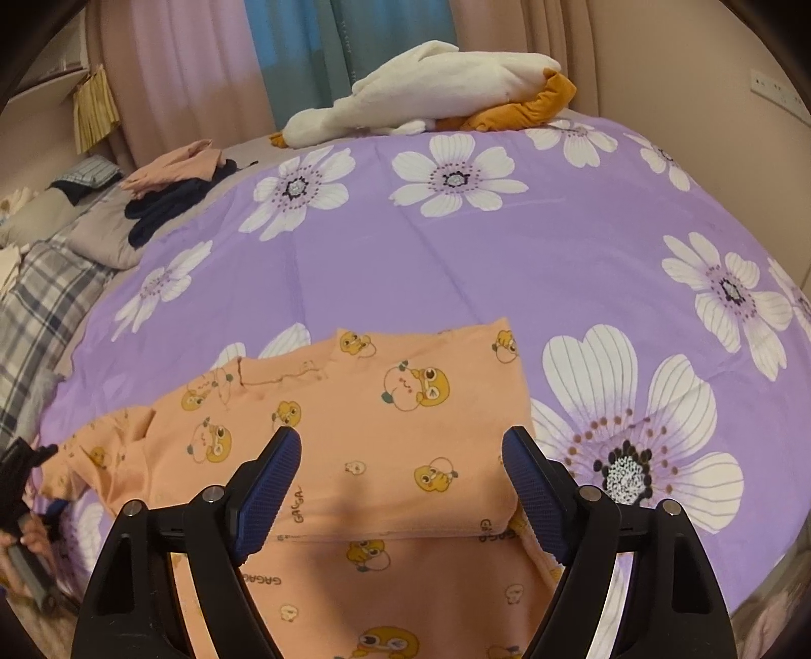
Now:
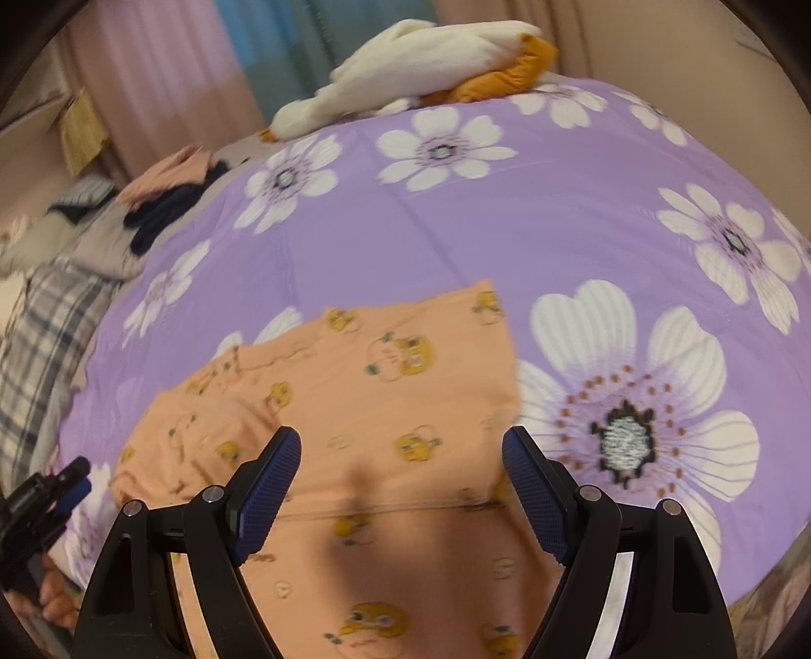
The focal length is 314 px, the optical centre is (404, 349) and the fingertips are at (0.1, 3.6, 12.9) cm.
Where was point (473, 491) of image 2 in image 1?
[489, 523]
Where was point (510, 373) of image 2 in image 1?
[525, 413]
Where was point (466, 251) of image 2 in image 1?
[480, 286]
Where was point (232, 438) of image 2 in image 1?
[235, 454]
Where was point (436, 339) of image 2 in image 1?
[453, 373]
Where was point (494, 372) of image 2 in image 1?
[510, 410]
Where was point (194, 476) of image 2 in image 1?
[192, 489]
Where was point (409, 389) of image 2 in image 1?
[426, 420]
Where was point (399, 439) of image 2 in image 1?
[417, 469]
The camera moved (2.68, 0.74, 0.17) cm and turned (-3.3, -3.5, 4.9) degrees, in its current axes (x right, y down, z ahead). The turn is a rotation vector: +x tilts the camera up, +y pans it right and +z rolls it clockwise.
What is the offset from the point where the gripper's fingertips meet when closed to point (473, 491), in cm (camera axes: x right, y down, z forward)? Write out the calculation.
Match in image 1: (489, 523)
Lens distortion: too large to triangulate
Estimated depth ~ 14.4 cm
Right of the camera ~ 3.5 cm
Down from the camera ~ 7.2 cm
Offset = (right, down, depth) - fingertips = (3.5, 7.2, 14.4) - (0.1, 3.6, 12.9) = (3.4, 3.6, 1.5) cm
If I closed now, would that point be between the fingertips? no
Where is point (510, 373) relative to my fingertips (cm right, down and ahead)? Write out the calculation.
Match in image 1: (525, 413)
Lens distortion: too large to triangulate
Estimated depth ~ 18.3 cm
Right of the camera ~ 6.4 cm
Down from the camera ~ 1.5 cm
Offset = (right, down, depth) - fingertips = (6.4, 1.5, 18.3) - (0.1, 3.6, 12.9) = (6.3, -2.1, 5.4) cm
If I closed now, would that point be between the fingertips? no
